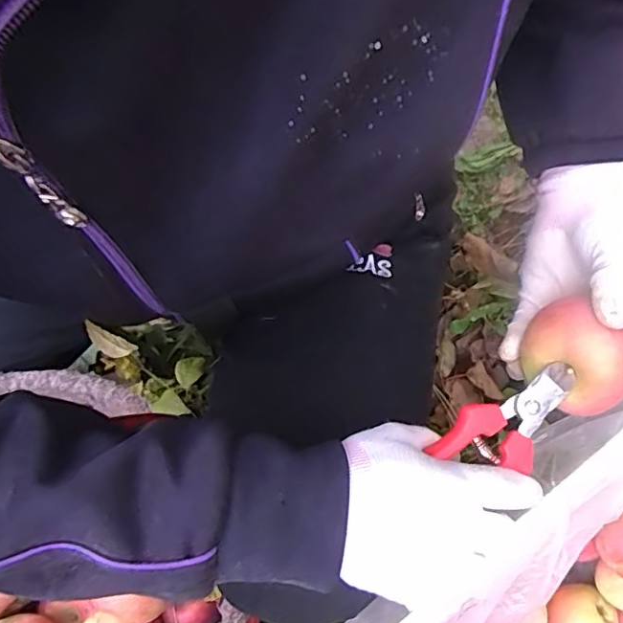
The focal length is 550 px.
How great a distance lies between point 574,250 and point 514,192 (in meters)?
0.32

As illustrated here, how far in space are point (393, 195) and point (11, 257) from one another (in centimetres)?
15.5

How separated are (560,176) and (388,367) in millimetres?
169

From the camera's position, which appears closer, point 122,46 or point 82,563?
point 122,46

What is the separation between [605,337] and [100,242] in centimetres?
25.2

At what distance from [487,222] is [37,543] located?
0.56 metres

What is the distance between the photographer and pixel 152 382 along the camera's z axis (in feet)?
1.69

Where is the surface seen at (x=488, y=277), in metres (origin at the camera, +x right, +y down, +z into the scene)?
(0.207, -0.037, 0.632)

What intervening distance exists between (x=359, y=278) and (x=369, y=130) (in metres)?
0.22

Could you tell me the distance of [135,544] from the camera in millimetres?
229

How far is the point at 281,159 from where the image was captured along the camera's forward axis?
217mm

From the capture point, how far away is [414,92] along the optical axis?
0.21m

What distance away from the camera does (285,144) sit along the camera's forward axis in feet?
0.69

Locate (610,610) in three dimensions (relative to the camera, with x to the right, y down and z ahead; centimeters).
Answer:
(28.8, 28.6, 45.7)

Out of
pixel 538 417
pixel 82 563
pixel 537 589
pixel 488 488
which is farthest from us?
pixel 537 589

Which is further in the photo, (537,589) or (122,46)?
(537,589)

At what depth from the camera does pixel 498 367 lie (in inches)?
24.41

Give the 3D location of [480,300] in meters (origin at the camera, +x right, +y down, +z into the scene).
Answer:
(0.201, -0.011, 0.636)

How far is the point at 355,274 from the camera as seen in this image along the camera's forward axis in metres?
0.43

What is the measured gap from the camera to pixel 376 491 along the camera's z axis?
10.16 inches

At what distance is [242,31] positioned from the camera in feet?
0.59

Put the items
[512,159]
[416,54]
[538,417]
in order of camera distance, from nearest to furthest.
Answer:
[416,54]
[538,417]
[512,159]
